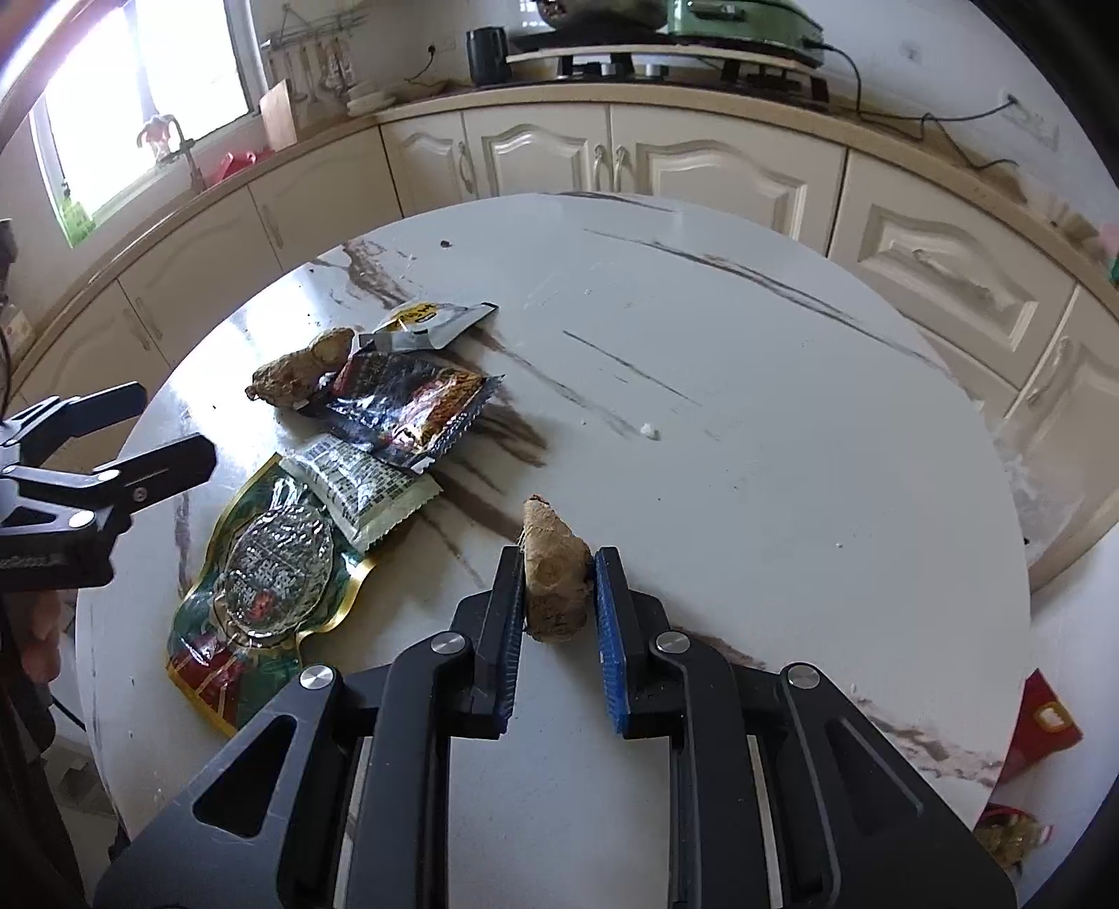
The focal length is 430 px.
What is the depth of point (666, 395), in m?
0.175
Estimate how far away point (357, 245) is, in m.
0.325
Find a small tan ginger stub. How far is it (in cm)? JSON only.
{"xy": [554, 577], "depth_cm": 10.0}
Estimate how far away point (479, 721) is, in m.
0.058
